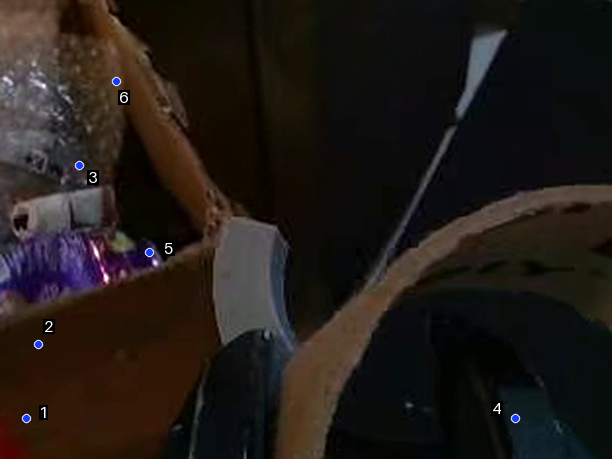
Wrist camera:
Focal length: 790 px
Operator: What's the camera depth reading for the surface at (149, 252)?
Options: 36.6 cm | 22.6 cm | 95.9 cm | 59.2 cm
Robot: 36.6 cm
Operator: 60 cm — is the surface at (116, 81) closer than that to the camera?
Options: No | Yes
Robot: Yes
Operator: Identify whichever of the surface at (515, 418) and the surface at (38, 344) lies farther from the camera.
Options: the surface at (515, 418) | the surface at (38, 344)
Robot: the surface at (38, 344)
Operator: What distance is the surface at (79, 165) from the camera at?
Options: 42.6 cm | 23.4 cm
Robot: 42.6 cm
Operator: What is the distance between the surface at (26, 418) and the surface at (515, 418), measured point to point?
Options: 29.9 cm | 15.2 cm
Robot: 29.9 cm
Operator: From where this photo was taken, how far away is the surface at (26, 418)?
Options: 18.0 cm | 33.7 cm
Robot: 33.7 cm
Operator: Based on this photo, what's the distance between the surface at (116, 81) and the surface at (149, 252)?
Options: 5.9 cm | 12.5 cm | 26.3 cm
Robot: 12.5 cm
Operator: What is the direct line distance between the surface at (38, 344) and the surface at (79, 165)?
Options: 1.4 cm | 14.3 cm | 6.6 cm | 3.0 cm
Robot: 14.3 cm
